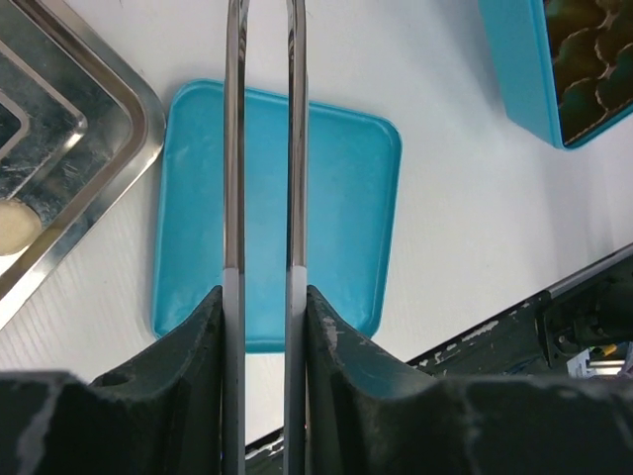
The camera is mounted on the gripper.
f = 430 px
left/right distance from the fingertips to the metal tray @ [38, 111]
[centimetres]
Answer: 13.7 centimetres to the left
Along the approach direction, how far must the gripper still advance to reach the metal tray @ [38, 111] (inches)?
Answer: 5.6 inches
